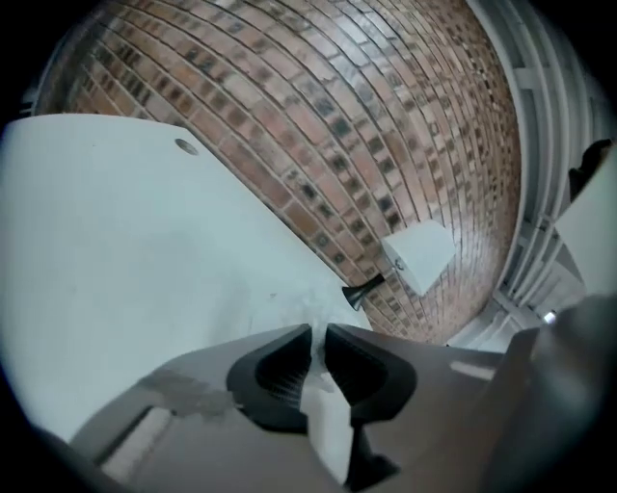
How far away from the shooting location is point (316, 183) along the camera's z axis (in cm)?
38.2

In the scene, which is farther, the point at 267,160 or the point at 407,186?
the point at 407,186

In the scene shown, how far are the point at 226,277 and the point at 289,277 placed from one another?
4.85 inches

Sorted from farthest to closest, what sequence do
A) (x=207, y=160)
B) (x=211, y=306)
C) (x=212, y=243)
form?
(x=207, y=160) > (x=212, y=243) > (x=211, y=306)

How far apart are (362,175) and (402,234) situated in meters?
0.210

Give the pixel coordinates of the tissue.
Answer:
[305,310]

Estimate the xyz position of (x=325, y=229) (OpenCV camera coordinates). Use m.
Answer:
(0.040, -0.068, 0.457)

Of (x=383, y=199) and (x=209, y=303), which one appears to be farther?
(x=383, y=199)

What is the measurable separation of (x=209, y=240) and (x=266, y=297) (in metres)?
0.095

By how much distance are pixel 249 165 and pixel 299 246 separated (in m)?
0.258

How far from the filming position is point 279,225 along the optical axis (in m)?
0.371

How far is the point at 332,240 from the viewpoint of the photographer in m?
0.481

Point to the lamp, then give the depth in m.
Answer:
[419,255], 0.332 m

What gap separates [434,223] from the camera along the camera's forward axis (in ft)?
1.160

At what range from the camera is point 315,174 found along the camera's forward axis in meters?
0.369

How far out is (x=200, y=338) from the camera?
79mm

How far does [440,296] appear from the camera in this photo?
0.829 meters

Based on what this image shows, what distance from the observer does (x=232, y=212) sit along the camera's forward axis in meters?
0.225

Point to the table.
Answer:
[117,241]

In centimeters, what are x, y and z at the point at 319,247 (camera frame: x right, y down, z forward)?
(2.3, -1.1, 48.9)
